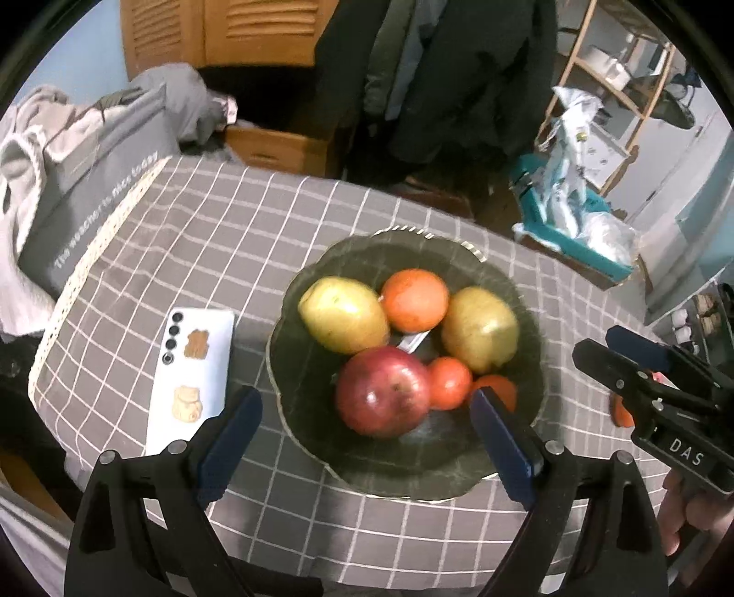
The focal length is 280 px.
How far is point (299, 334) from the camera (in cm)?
22.3
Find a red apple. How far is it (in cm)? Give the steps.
Position in the image: (383, 386)
Opposite edges: (383, 346), (383, 438)
Apparent size = 438 - 346 = 92 px
Physical size ≈ 6.6 cm
Distance = focal length · physical size / apparent size = 280 · 6.6 / 92 = 20.1 cm
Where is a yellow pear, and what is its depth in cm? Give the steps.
Position in the image: (342, 313)
Opposite edges: (305, 325), (380, 303)
Apparent size = √((380 - 305)² + (325 - 303)²) = 78 px
Physical size ≈ 6.1 cm
Distance = focal length · physical size / apparent size = 280 · 6.1 / 78 = 21.9 cm
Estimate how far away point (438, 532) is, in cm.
18.0
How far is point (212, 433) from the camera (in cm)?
7.3
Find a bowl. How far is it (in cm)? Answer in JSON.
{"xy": [436, 461], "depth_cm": 22.1}
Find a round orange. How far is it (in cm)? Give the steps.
Position in the image: (414, 297)
Opposite edges: (405, 269), (426, 330)
Apparent size = √((426 - 405)² + (330 - 269)²) = 65 px
Physical size ≈ 5.7 cm
Distance = focal length · physical size / apparent size = 280 · 5.7 / 65 = 24.6 cm
